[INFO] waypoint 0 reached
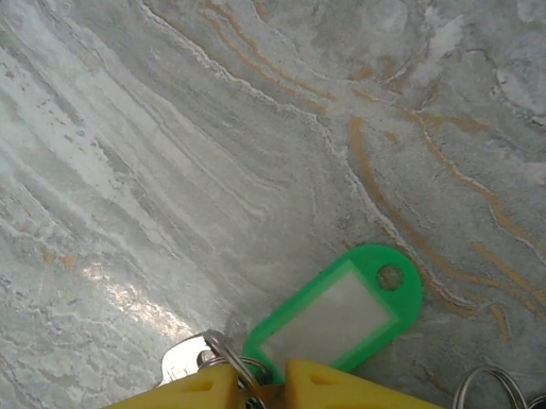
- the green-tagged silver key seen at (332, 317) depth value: 9.9 cm
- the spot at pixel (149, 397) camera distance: 7.2 cm
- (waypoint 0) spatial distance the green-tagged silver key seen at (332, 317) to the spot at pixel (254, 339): 2.0 cm
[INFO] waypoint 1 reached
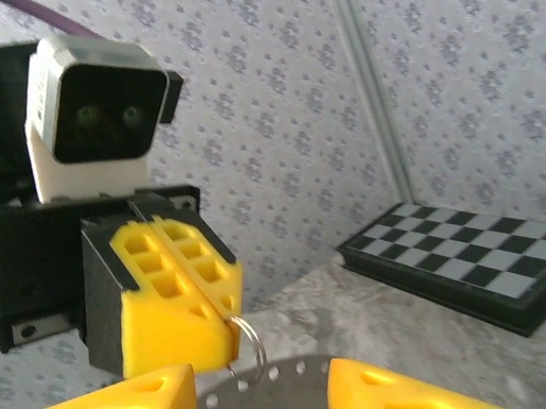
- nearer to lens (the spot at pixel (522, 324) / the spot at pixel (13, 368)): The spot at pixel (522, 324)
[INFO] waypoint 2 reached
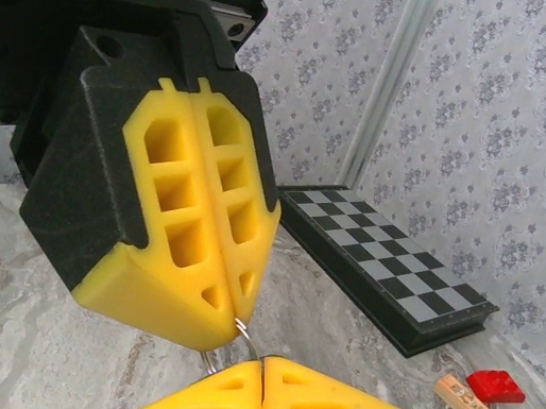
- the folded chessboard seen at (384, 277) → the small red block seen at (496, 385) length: 18.1 cm
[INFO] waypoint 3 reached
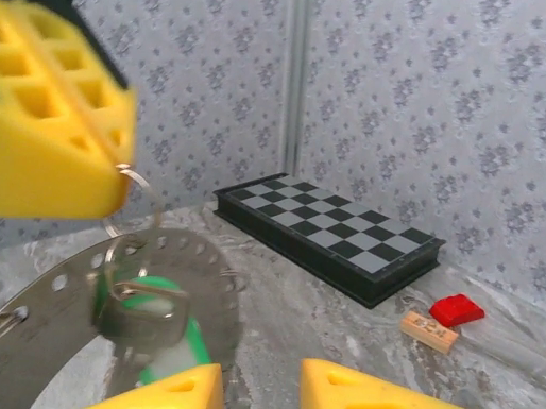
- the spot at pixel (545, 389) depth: 43.0 cm
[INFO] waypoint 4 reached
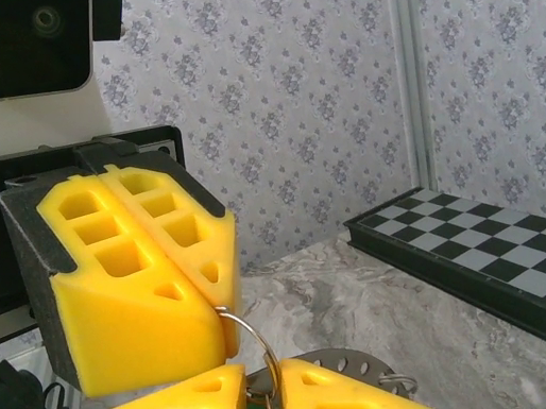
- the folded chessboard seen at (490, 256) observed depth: 54.1 cm
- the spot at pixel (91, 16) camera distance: 12.5 cm
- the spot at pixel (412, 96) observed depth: 83.0 cm
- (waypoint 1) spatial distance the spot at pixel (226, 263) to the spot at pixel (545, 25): 57.7 cm
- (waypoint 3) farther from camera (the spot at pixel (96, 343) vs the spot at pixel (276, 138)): The spot at pixel (276, 138)
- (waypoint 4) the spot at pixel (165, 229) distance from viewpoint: 10.8 cm
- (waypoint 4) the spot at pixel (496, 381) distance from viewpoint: 41.3 cm
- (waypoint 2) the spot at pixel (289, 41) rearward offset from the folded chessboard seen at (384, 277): 14.7 cm
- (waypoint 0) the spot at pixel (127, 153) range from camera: 11.2 cm
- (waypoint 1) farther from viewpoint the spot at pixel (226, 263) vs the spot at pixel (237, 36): The spot at pixel (237, 36)
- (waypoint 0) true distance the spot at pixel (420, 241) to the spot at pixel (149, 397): 6.7 cm
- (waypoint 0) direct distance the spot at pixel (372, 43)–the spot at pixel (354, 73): 0.8 cm
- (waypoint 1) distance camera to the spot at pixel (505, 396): 43.0 cm
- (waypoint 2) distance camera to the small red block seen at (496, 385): 48.0 cm
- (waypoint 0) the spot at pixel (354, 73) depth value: 10.1 cm
